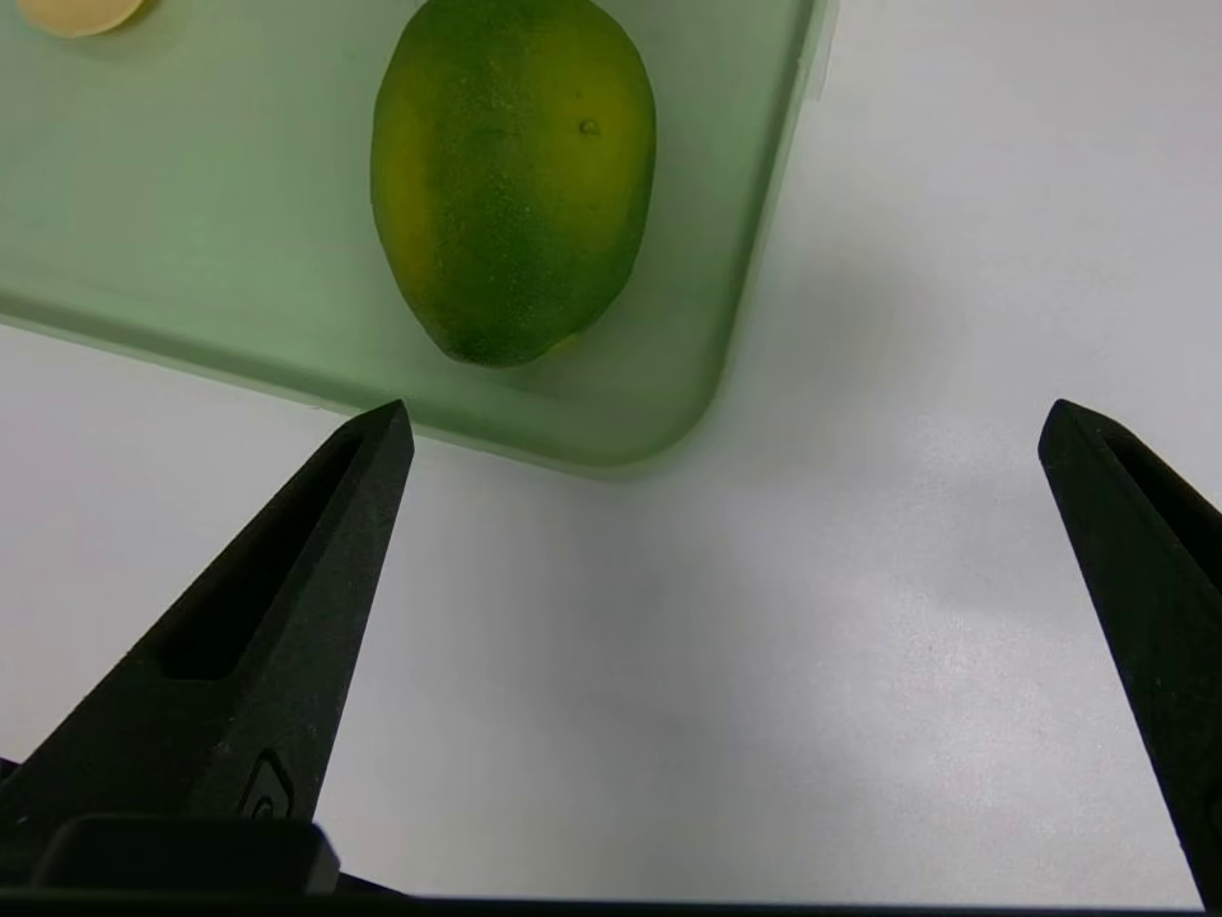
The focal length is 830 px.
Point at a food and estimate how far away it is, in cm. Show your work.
Location: (518, 106)
Endpoints: (372, 183), (651, 183)
Size in pixels = 651 − 372 = 279 px
Actual size ≈ 5.8 cm
Depth = focal length × actual size / size in pixels = 830 × 5.8 / 279 = 17.3 cm
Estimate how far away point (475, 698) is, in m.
0.243
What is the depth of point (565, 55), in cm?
16.1
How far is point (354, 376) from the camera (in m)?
0.235
